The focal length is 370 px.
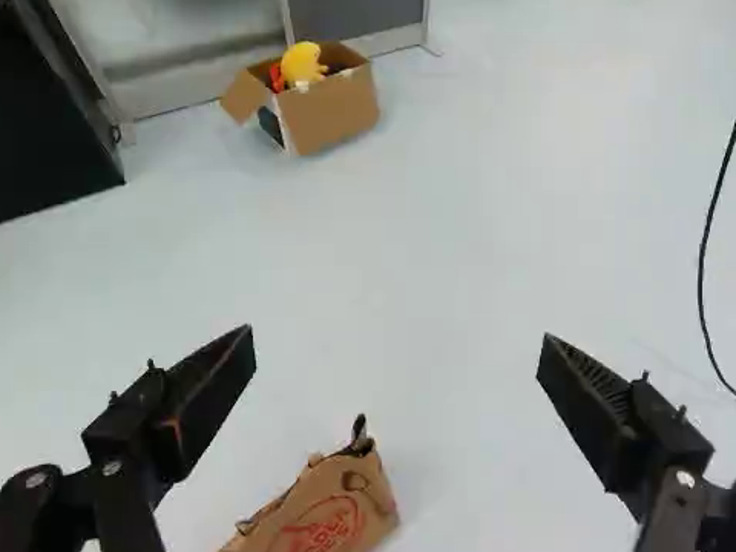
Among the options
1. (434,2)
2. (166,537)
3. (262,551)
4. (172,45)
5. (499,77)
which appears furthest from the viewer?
(434,2)

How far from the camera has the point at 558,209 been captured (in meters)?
1.39

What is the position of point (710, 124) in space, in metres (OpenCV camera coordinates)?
(1.743, -0.769, 1.672)

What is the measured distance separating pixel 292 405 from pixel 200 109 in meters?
1.69

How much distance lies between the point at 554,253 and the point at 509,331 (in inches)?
14.99

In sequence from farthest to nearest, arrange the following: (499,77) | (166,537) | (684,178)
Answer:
1. (499,77)
2. (684,178)
3. (166,537)

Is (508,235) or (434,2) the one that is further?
(434,2)

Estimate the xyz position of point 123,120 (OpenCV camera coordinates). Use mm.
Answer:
(-1198, -767, 1845)

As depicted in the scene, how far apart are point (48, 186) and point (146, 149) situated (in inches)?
16.18

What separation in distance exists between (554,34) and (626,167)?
158.0 cm

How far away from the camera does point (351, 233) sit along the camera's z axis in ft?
4.50

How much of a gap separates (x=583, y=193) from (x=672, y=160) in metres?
0.54

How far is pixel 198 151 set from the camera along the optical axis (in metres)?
1.73

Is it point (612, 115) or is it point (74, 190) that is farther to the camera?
point (612, 115)

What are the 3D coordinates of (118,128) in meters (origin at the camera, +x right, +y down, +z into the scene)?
(-1.201, -0.718, 1.818)

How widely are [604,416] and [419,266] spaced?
1146 millimetres

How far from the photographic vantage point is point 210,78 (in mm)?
1920

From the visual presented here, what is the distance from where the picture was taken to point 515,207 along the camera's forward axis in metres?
1.41

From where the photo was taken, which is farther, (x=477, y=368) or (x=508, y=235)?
(x=508, y=235)

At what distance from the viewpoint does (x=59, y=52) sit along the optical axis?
142.8 cm

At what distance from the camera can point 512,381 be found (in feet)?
3.30

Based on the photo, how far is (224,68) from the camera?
1.91 meters

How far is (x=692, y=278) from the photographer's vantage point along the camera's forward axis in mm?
1151
